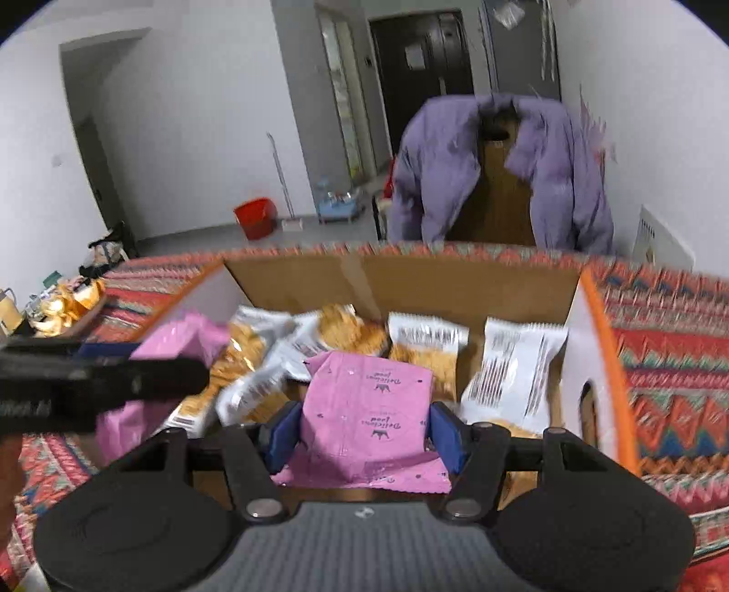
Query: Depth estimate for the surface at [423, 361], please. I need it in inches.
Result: 9.1
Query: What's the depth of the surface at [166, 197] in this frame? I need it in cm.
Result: 297.6
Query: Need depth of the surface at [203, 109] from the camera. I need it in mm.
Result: 2224
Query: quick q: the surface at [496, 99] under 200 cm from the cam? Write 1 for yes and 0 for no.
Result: 1
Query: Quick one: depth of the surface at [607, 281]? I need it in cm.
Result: 29.5
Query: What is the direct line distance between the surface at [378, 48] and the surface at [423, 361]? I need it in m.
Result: 4.666
